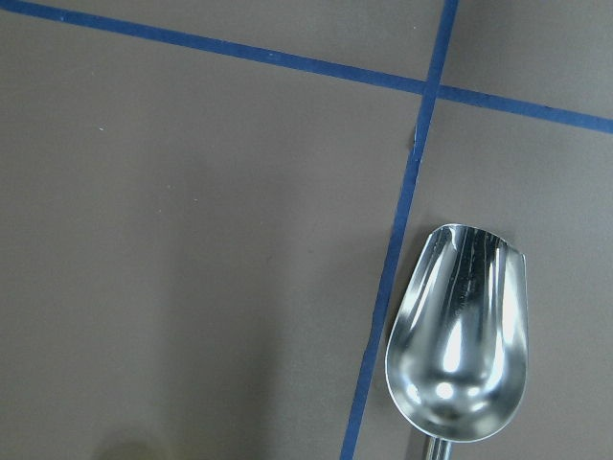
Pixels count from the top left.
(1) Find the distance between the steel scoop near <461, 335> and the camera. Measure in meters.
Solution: 0.322 m.
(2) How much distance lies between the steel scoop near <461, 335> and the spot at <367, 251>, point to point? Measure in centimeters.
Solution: 9.1 cm.
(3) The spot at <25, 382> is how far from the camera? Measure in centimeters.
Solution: 35.8 cm.
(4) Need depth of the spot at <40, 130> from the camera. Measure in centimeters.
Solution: 34.6 cm.
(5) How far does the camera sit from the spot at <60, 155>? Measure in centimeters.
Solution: 34.6 cm.
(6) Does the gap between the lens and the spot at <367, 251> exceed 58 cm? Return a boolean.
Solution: False
